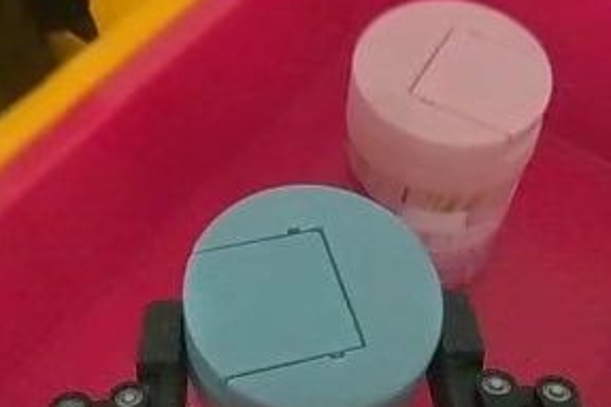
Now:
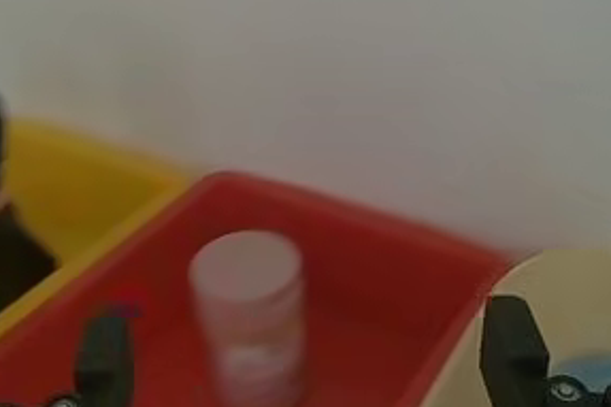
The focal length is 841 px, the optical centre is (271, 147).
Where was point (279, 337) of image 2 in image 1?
[490, 200]
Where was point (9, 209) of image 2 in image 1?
out of view
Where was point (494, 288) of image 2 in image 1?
out of view
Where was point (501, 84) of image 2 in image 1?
out of view
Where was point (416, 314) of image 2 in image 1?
out of view
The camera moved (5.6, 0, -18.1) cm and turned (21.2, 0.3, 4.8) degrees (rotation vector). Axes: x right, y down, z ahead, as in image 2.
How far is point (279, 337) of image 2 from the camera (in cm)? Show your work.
In image 1: (490, 200)
Lens distortion: small
Without the rotation = (490, 200) rotated by (-21.2, -0.3, -4.8) degrees = (524, 514)
Disparity in x = 524 − 279 = 245 px
Pixels from centre = 524 − 271 = 253 px
Depth = (focal length × move right − pixels from centre × move ahead) / disparity = (841 × 5.6 − 253 × (-18.1)) / 245 = (4709.6 − (-4579.3)) / 245 = 9288.9 / 245 = 37.9 cm
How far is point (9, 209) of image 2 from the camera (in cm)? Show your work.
In image 1: out of view, so can't triangulate
Depth ≈ 44.0 cm
